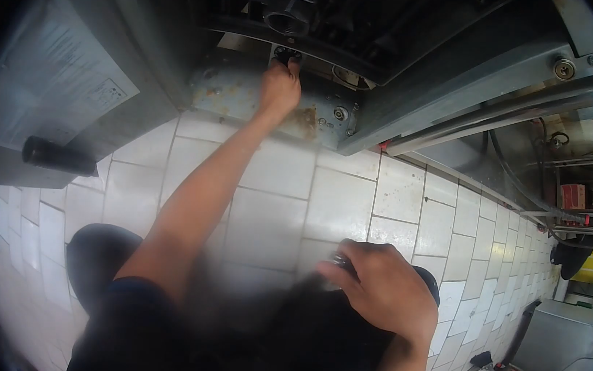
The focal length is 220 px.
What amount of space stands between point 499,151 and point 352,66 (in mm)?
671

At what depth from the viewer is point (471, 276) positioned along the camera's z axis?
711mm

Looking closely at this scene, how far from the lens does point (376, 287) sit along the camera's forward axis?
182 mm

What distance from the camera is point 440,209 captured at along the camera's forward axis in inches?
27.33

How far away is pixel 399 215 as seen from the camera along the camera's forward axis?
66.2cm

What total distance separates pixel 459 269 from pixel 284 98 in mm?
915

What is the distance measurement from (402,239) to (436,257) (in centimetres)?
19.4

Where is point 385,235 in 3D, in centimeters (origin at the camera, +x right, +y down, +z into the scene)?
(27.6, 15.4, 64.8)

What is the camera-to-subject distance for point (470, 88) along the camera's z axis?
0.493ft

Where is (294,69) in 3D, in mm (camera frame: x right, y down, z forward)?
(-6, -202, 354)

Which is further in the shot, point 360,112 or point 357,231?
point 357,231

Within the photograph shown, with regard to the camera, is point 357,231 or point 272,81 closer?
point 272,81

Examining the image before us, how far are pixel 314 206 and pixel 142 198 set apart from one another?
49.4 cm

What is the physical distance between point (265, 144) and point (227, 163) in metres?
0.305

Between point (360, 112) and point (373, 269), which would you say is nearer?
point (373, 269)

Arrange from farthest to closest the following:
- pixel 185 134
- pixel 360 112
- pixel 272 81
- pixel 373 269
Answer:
pixel 185 134 → pixel 360 112 → pixel 272 81 → pixel 373 269

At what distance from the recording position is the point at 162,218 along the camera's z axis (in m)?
0.240

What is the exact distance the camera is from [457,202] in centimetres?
71.4

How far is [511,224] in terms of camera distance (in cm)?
79.9

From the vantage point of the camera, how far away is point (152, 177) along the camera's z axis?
526 millimetres

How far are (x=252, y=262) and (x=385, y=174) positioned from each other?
0.468m

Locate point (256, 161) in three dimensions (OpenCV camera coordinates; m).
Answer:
(-0.108, -0.065, 0.590)

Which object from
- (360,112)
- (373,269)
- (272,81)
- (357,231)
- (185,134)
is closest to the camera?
(373,269)
